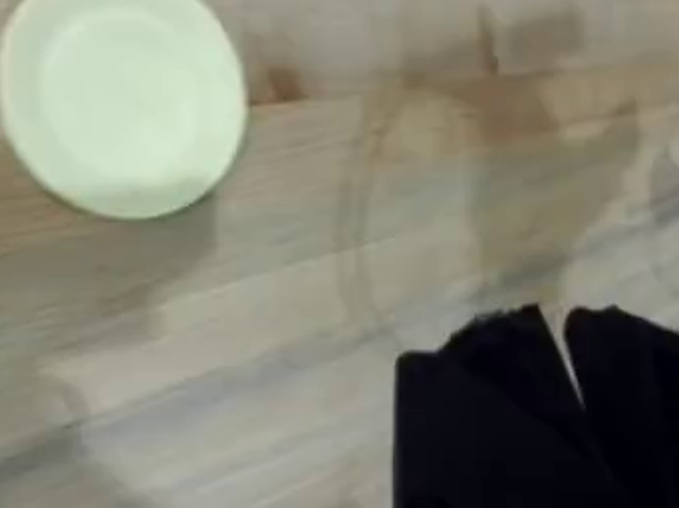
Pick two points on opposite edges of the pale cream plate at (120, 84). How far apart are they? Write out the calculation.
Real size ≈ 11.1 cm
Edge pixels: (13, 144), (226, 38)
Size in the image = √((226 - 13)² + (144 - 38)²) = 238 px
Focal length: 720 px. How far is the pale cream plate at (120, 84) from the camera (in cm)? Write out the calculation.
Depth = focal length × real size / size in the image = 720 × 11.1 / 238 = 33.6 cm
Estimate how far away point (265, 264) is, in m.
0.407
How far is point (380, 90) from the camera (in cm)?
43.9
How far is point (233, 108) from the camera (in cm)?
36.8
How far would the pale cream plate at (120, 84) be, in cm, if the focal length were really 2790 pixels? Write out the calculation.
Depth = focal length × real size / size in the image = 2790 × 11.1 / 238 = 130.1 cm
